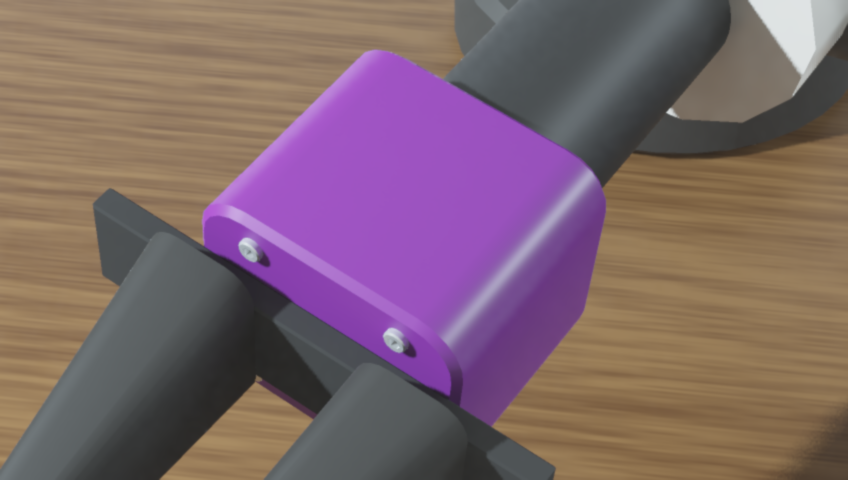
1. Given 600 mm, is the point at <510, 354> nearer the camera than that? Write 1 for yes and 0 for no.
1
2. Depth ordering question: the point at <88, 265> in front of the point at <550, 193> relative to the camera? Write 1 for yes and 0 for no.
0
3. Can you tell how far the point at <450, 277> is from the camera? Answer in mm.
342
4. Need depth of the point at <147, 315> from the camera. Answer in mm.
346
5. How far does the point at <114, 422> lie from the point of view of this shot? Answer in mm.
335
